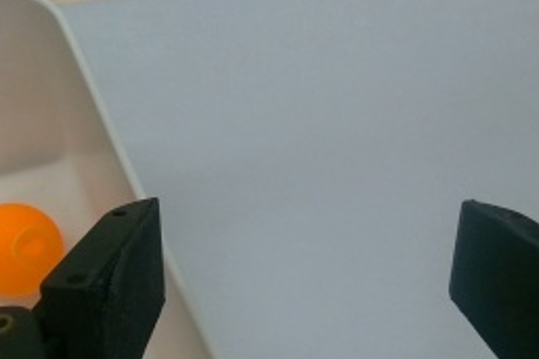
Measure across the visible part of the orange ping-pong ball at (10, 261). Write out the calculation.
Actual span ≈ 4.0 cm
Opposite edges: (10, 204), (10, 294)
Apparent span = 294 - 204 = 90 px
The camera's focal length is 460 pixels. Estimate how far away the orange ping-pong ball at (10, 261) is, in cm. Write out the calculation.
Depth = focal length × actual span / apparent span = 460 × 4.0 / 90 = 20.4 cm
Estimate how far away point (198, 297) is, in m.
0.237
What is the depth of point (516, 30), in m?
0.413
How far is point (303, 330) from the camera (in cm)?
24.3
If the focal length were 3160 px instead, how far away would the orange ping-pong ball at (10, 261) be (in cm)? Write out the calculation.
Depth = focal length × actual span / apparent span = 3160 × 4.0 / 90 = 140.4 cm
